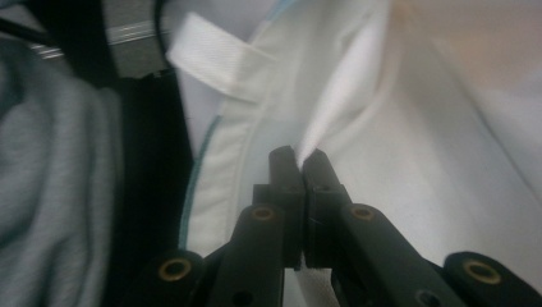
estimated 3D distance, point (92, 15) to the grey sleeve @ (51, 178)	10 inches.
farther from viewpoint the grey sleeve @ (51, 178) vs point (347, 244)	The grey sleeve @ (51, 178).
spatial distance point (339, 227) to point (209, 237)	3 inches.
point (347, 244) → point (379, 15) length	5 inches.
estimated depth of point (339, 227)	3 inches.
